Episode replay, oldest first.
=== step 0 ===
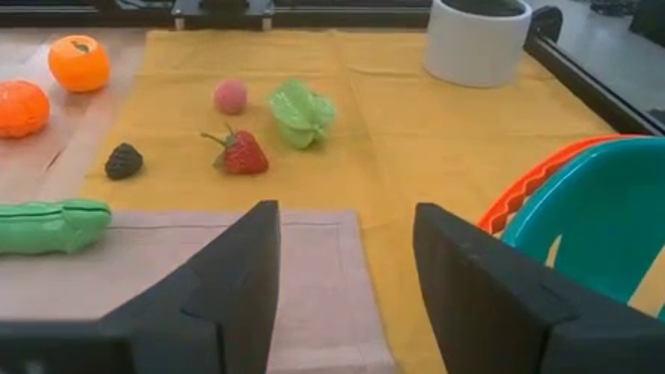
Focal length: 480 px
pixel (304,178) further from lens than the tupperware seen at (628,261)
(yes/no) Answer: yes
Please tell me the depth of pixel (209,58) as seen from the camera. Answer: 520 mm
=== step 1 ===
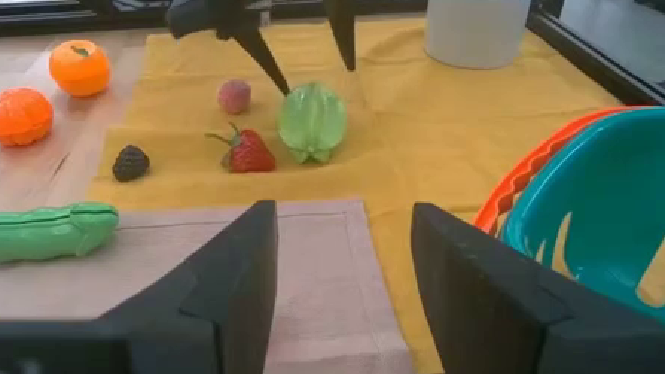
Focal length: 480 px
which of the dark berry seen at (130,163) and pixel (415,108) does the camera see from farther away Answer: pixel (415,108)
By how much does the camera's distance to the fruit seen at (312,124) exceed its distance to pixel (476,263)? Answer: 287 mm
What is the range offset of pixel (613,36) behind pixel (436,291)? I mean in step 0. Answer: 2966 mm
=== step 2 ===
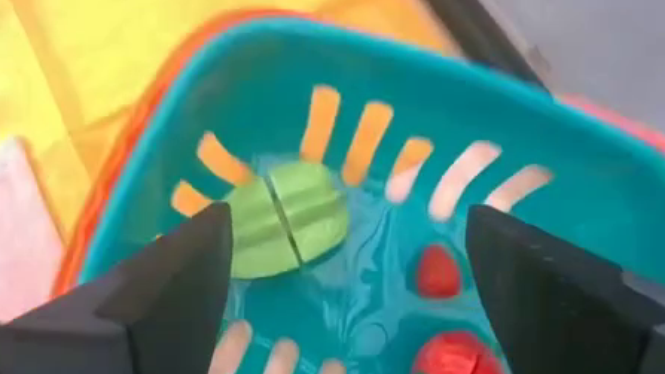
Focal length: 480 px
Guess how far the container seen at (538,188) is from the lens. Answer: 248 mm
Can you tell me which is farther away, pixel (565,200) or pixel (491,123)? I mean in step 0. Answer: pixel (491,123)
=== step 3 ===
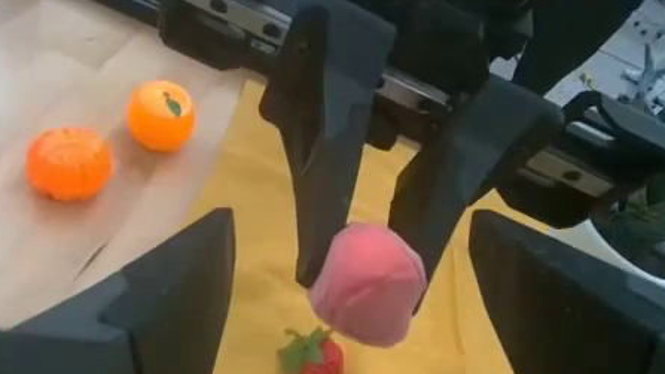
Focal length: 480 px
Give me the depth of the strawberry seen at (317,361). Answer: 281 mm
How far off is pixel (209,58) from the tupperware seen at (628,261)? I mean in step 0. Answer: 424 mm
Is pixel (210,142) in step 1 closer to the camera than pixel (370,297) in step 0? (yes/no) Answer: no
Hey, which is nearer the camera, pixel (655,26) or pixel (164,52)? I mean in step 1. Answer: pixel (164,52)
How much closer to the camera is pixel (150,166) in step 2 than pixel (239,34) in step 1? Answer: 162 mm
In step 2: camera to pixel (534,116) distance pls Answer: 203 mm
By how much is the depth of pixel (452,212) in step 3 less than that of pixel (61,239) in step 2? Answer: 110 mm
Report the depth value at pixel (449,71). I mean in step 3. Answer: 173 mm
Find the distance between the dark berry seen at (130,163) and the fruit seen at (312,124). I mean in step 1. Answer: 137 mm
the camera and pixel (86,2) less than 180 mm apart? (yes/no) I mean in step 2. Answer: no
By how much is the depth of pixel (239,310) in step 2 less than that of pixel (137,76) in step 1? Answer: 219 mm
